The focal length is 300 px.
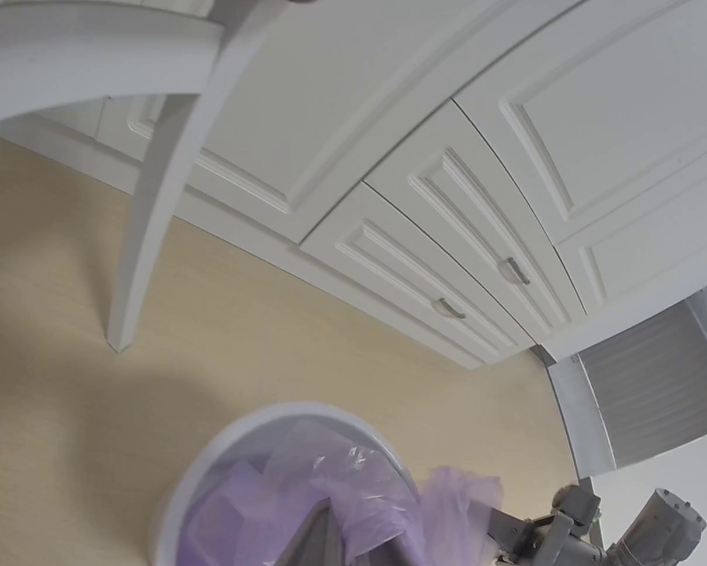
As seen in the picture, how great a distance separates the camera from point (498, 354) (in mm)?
943

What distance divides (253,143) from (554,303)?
799 mm

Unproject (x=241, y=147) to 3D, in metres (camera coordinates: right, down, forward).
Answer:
(-0.166, -0.211, 0.440)

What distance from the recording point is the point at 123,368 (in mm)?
324

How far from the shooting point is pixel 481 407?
0.97m

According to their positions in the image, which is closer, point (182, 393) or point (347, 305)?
point (182, 393)

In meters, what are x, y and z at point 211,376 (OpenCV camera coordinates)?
(-0.212, 0.132, 0.407)

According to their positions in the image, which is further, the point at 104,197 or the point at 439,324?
the point at 439,324

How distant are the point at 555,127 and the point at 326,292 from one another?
0.55 m

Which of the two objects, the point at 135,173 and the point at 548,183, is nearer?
the point at 135,173

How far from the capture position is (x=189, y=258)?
501mm

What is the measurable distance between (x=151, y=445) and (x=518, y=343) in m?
0.99

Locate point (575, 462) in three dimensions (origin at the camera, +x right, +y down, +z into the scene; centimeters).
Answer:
(167.1, 123.4, 166.7)

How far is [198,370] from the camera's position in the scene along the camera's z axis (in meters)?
0.40

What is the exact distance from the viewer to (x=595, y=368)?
4.69 meters

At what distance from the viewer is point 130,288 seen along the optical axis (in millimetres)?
251

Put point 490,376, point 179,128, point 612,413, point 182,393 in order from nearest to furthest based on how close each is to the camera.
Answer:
1. point 179,128
2. point 182,393
3. point 490,376
4. point 612,413

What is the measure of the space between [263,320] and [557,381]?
2764 millimetres

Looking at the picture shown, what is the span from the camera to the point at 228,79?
0.16 metres

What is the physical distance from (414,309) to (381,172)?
372 millimetres

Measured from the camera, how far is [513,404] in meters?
1.23

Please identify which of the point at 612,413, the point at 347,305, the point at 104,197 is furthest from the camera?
the point at 612,413

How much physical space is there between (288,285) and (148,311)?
29.7 centimetres
